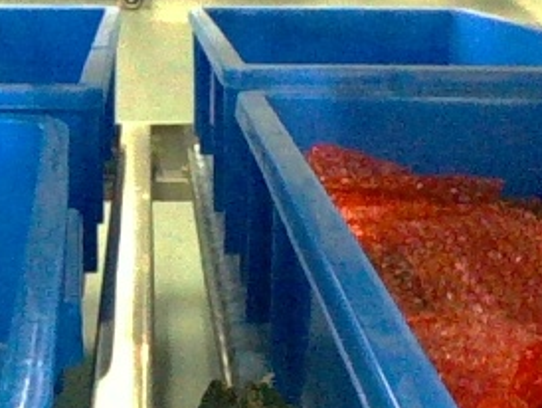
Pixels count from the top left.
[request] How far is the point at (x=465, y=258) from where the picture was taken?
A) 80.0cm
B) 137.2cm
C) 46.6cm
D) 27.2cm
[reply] C)
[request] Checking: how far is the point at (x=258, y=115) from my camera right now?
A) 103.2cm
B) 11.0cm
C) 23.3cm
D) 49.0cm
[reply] D)
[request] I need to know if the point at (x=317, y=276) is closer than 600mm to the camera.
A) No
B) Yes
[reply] B)
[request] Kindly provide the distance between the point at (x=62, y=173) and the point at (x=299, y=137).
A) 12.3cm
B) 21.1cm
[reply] B)
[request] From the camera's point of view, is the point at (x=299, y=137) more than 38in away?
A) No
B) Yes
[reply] A)
